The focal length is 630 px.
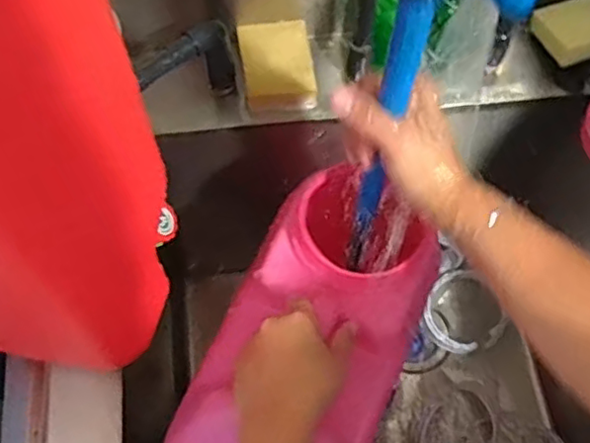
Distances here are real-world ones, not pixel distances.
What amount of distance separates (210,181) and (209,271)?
0.446 ft

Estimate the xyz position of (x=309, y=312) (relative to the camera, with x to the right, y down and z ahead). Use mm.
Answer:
(12, 73, 489)

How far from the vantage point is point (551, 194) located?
2.780 ft

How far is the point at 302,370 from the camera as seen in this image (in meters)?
0.440

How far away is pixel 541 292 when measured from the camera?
1.301 feet

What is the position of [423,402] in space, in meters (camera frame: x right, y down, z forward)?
(0.190, 0.268, 0.891)

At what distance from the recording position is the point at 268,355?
1.482 feet

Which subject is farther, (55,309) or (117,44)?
(55,309)

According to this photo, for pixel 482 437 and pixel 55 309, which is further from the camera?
pixel 482 437

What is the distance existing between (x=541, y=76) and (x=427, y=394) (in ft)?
1.515

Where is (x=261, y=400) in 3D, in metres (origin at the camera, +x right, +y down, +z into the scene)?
(-0.023, 0.126, 0.428)

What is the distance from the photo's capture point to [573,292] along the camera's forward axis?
38.4cm

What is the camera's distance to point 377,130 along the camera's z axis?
1.398ft

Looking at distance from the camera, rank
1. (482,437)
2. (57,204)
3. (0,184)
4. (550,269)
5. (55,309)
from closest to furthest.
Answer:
1. (0,184)
2. (57,204)
3. (550,269)
4. (55,309)
5. (482,437)

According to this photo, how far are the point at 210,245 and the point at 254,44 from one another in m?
0.344

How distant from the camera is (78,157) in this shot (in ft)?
1.135

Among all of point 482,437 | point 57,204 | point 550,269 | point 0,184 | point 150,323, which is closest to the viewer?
point 0,184

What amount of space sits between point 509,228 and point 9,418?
0.440 metres

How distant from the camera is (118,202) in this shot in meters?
0.398

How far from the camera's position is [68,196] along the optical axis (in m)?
0.356

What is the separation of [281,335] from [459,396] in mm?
527

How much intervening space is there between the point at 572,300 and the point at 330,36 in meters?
0.462
